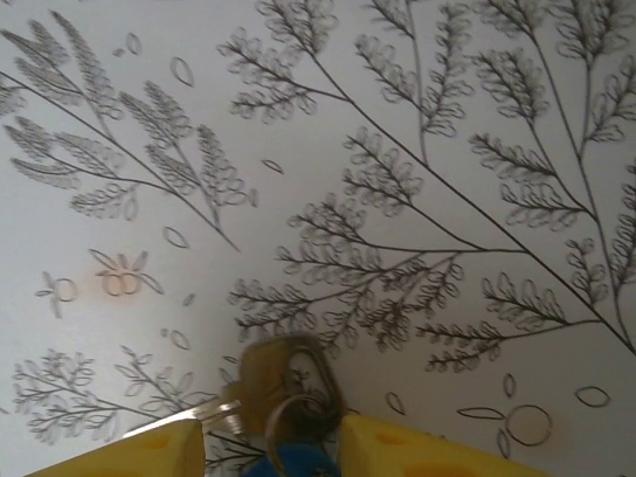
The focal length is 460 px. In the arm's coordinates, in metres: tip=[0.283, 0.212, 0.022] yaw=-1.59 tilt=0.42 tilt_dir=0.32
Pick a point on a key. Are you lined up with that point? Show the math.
Key: pixel (281, 381)
Going straight down, the gripper lands at: (278, 419)
Error right in the picture ≈ 0.001 m
Error up in the picture ≈ 0.009 m
Picture right, in the arm's axes = (cos(yaw), sin(yaw)) = (cos(-1.59), sin(-1.59)) = (-0.019, -1.000)
Picture up, in the arm's axes = (-sin(yaw), cos(yaw)) = (1.000, -0.019)
Move = error right × picture right + error up × picture up = 0.001 × (-0.019, -1.000) + 0.009 × (1.000, -0.019) = (0.009, -0.001) m
Goal = tip + move = (0.283, 0.212) + (0.009, -0.001) = (0.292, 0.211) m
Length of the move = √(0.009² + (-0.001)²) = 0.009 m
Lined up (within 0.02 m)? 0.009 < 0.02, so yes
